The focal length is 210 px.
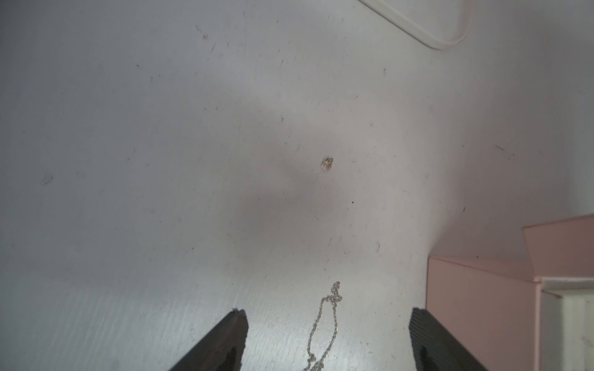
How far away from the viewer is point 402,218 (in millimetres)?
183

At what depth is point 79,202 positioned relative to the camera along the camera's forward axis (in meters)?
0.12

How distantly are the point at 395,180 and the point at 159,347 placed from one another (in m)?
0.20

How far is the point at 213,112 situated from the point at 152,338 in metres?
0.14

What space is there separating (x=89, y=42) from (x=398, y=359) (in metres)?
0.31

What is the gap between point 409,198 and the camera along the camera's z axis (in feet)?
0.61

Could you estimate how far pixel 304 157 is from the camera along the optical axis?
16.2 centimetres

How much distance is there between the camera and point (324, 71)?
17.1 centimetres

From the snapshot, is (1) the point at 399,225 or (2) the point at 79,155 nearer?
(2) the point at 79,155

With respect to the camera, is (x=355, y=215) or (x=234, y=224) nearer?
(x=234, y=224)

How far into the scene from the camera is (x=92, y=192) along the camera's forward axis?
12.4 centimetres

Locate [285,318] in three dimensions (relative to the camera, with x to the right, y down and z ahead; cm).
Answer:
(-1.7, 8.5, 15.2)

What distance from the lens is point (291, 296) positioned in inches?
6.05

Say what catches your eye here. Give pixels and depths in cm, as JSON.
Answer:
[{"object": "jewelry box", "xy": [476, 288], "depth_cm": 15.4}]

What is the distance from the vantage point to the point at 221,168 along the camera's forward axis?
145 millimetres

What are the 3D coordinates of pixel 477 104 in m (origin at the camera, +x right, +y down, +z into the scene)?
(0.175, -0.089, 0.217)

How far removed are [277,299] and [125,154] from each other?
0.442ft

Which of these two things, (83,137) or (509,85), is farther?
(509,85)
